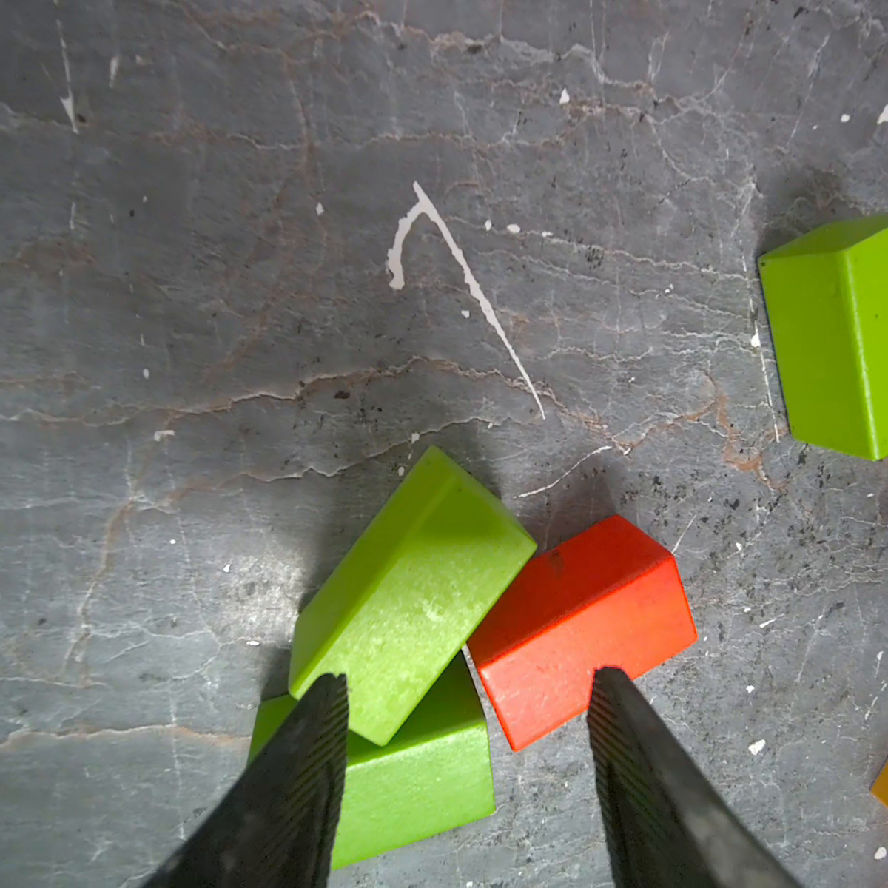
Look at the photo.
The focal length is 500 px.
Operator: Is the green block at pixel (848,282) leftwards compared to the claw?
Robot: no
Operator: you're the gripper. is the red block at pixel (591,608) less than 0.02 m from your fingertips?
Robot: no
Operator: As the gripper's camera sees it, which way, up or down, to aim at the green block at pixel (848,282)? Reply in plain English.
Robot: Move the hand up.
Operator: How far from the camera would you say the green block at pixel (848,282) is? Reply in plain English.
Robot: 0.131 m from the camera.
